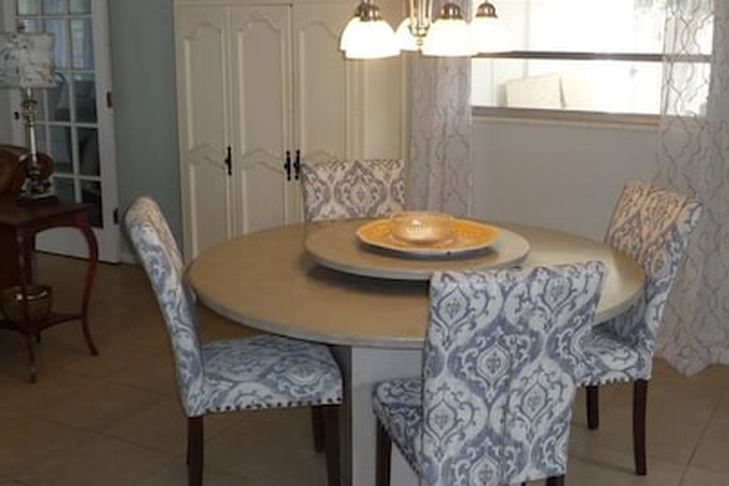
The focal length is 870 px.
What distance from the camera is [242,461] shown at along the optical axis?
3.11m

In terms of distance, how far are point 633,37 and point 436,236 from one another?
1729 millimetres

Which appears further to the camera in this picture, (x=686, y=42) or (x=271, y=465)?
(x=686, y=42)

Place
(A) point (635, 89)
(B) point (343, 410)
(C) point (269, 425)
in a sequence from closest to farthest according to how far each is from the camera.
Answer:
(B) point (343, 410)
(C) point (269, 425)
(A) point (635, 89)

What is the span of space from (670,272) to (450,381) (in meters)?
1.05

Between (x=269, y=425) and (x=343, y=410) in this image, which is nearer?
(x=343, y=410)

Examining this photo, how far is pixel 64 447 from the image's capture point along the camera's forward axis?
3.24 m

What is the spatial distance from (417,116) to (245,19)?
1024 millimetres

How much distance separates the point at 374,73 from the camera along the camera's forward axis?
164 inches

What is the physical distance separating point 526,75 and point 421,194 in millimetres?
793

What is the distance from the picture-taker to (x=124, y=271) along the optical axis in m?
5.53

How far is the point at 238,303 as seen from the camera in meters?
2.47

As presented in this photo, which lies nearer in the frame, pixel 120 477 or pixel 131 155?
pixel 120 477

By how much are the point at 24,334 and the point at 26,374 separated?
20cm

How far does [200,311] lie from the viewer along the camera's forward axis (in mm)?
4793

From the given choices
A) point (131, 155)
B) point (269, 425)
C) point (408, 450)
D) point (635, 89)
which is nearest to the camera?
point (408, 450)

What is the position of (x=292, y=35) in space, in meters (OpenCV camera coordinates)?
(-0.35, -1.03, 4.28)

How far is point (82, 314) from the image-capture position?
413cm

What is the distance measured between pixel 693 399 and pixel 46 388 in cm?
269

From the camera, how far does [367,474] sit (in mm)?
2691

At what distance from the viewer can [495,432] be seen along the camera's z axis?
2164 millimetres

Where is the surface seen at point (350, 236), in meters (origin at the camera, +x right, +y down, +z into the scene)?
(-0.05, -0.02, 3.06)

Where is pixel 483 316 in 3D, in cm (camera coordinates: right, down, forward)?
(27, 17, 198)
